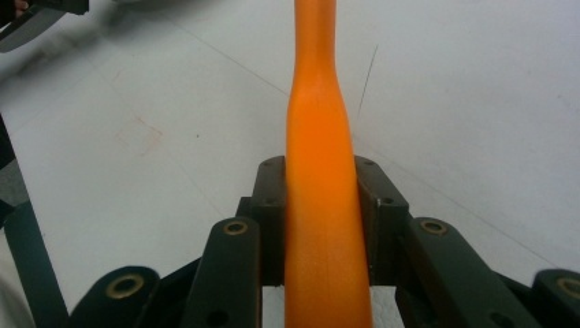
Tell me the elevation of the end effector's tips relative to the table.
61 mm
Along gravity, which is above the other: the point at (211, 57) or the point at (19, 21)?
The point at (19, 21)
